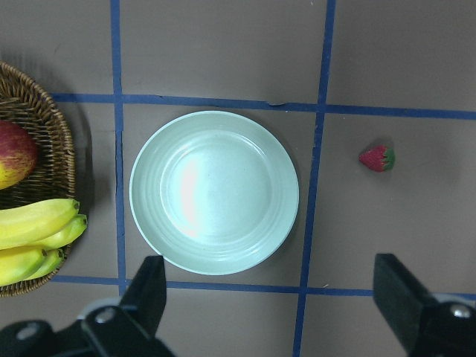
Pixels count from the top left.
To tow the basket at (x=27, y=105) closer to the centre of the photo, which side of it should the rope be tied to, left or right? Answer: Right
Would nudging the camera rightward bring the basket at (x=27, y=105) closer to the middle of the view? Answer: No
